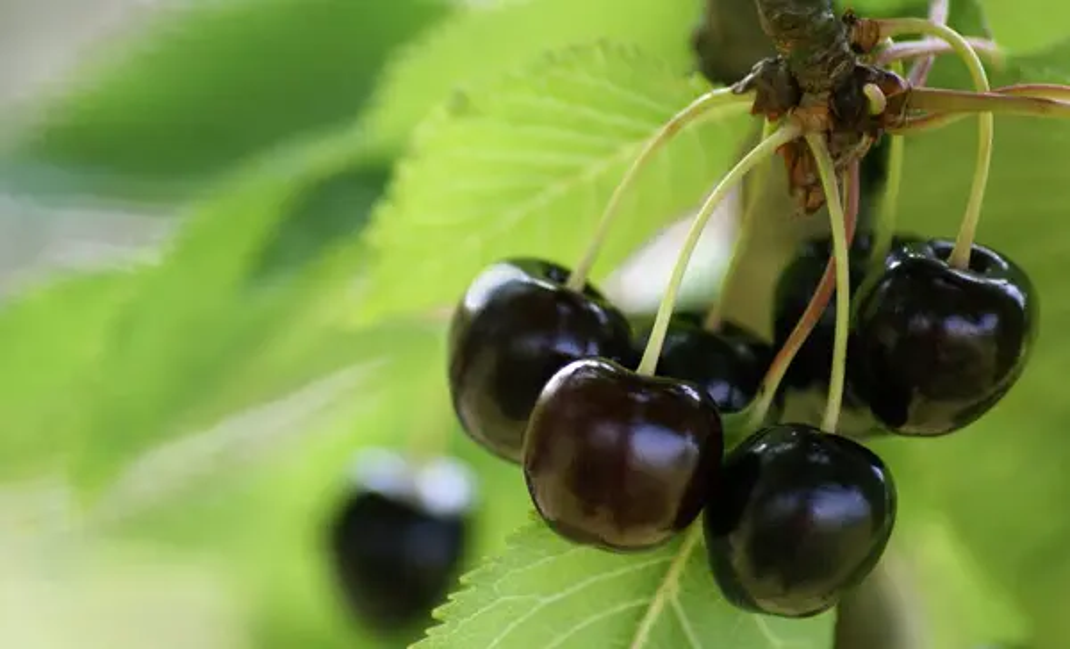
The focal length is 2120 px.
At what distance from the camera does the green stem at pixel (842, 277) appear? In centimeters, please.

26.8 centimeters

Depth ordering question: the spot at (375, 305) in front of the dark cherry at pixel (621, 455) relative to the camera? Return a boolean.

false

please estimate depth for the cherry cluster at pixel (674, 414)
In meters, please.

0.254 meters

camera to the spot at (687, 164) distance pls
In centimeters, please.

34.3 centimeters

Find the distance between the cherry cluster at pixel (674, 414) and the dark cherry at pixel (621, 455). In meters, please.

0.008 meters

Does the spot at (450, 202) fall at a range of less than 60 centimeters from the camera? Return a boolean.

true

